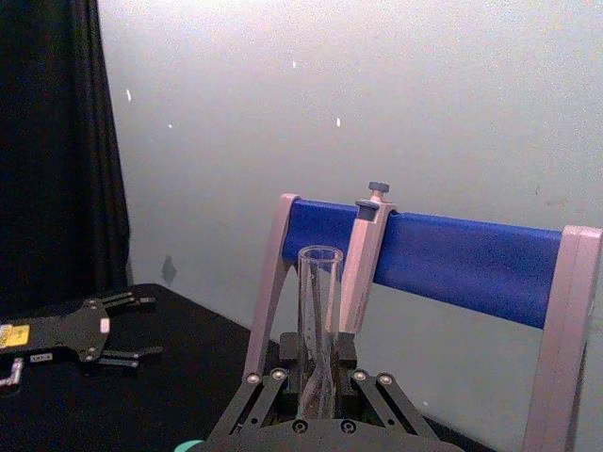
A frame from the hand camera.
Input: How far would I have to move to get from point (x=88, y=190) to point (x=583, y=433) in a straight line? In cm, please.
Output: 103.6 cm
Input: Point (x=284, y=223) or point (x=88, y=190): which one is farther away from the camera?
Output: point (x=88, y=190)
Input: Camera-to-point (x=232, y=208) range? In cm, please.
Output: 68.1 cm
Input: How far does the camera sit from point (x=317, y=433)? In cm, please.
Output: 9.8 cm
